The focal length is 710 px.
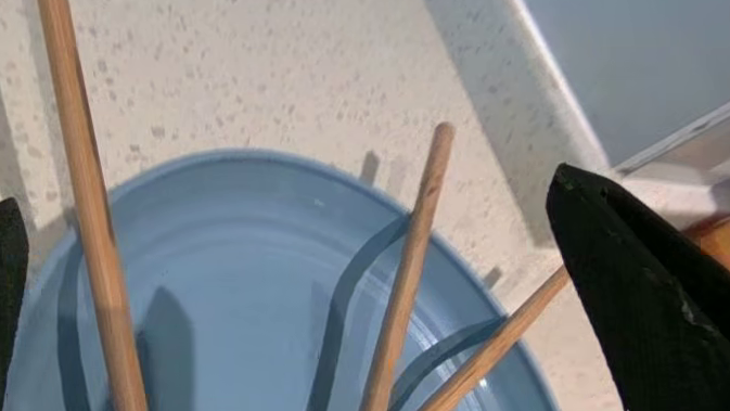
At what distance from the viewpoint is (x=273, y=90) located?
29.2cm

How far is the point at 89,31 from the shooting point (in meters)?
0.24

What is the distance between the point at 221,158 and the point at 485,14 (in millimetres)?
212

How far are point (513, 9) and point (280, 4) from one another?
128 mm

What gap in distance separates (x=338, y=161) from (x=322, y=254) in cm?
5.7

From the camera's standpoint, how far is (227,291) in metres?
0.22

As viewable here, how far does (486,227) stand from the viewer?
0.34 m

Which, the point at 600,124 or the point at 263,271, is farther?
the point at 600,124

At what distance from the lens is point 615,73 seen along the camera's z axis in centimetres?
35.7

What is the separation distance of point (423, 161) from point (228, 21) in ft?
0.36

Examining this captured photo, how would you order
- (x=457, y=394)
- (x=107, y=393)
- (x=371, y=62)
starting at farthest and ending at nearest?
(x=371, y=62) > (x=457, y=394) > (x=107, y=393)

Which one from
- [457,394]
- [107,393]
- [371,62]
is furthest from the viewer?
[371,62]

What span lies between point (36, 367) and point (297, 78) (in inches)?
7.10

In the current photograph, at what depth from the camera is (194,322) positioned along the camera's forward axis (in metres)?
0.20

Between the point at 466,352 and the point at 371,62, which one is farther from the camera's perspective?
the point at 371,62

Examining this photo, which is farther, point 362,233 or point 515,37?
point 515,37

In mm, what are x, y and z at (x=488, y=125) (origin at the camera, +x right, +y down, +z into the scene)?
(61, -41, 383)

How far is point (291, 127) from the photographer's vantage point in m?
0.29

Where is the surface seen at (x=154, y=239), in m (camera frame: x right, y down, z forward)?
(-0.064, 0.010, 0.207)

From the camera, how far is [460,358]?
0.25 m

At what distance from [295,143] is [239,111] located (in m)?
0.03

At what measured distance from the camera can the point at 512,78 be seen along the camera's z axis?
0.38 m

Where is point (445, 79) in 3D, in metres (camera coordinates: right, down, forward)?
(0.040, -0.066, 0.386)
